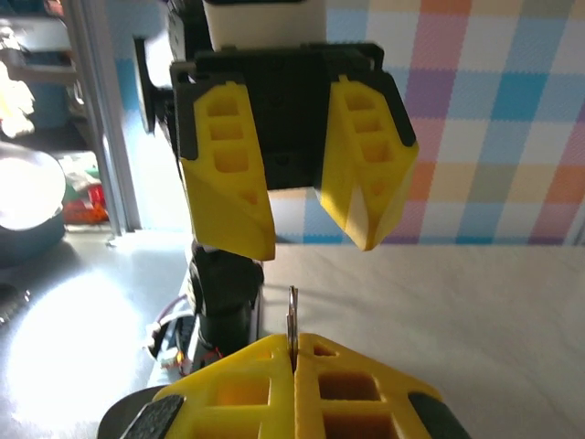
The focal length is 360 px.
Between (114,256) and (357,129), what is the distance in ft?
2.168

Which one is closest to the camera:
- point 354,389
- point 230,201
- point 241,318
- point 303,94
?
point 354,389

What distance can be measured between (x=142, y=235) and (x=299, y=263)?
0.338 m

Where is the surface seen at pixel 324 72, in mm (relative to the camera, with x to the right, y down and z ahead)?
(14, -60, 145)

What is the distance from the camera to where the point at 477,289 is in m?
0.623

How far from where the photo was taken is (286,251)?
0.716 meters

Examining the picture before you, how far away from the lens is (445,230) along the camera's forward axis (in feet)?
2.640

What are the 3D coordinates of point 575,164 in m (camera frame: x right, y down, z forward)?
(0.599, -0.118, 0.742)

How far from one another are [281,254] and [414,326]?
27.7cm

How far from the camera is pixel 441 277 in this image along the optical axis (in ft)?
2.134

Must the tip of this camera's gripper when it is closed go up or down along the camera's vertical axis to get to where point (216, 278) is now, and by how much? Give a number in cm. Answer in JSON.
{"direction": "down", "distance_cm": 3.2}

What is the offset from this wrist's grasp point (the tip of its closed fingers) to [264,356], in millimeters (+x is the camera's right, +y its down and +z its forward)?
(-7, -5, -12)

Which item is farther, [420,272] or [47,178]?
[420,272]

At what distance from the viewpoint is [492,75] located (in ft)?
2.133

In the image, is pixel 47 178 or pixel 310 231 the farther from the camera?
pixel 310 231

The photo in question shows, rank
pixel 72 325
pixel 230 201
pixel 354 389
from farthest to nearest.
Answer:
pixel 72 325, pixel 230 201, pixel 354 389

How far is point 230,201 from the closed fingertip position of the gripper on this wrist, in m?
0.047

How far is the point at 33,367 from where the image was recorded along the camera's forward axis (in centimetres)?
45.2

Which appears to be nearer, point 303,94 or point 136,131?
point 303,94

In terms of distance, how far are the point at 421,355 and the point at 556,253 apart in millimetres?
459

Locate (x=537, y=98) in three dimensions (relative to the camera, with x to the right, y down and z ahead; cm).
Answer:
(47.1, -23.2, 67.4)

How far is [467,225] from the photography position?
802 mm

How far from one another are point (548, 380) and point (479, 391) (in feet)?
0.332

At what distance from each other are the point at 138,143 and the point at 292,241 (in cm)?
37.4

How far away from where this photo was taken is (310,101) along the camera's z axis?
160mm

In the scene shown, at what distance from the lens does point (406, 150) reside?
4.78 inches

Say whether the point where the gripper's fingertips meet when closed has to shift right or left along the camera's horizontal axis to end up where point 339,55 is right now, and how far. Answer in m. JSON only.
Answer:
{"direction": "right", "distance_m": 0.020}
